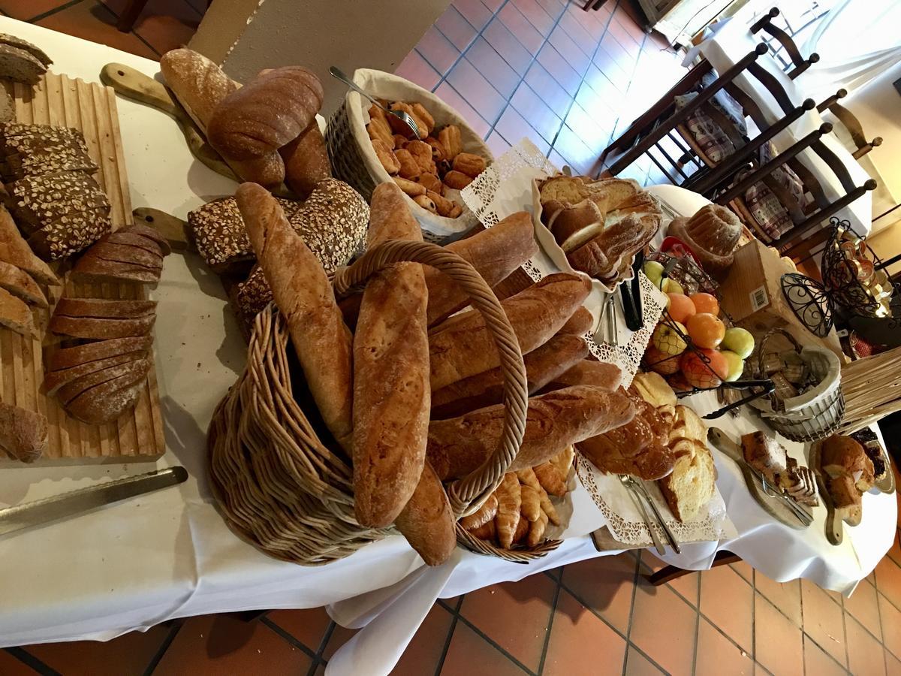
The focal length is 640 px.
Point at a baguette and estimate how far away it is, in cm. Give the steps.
Pixel: (388, 372)
Endpoints: (383, 526), (396, 185)
Size in the image = sqrt((396 - 383)^2 + (526 - 185)^2) = 341 px
Physical size: about 34.3 cm
Depth = focal length * physical size / size in the image = 640 * 34.3 / 341 = 64.4 cm
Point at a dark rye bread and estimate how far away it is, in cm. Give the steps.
Pixel: (100, 326)
Endpoints: (49, 326), (152, 327)
Size in the image = sqrt((152 - 49)^2 + (327 - 326)^2) = 103 px
Physical size: about 11.7 cm
Depth = focal length * physical size / size in the image = 640 * 11.7 / 103 = 72.7 cm
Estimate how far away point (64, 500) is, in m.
0.673
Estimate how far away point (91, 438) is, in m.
0.733
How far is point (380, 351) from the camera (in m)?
0.665
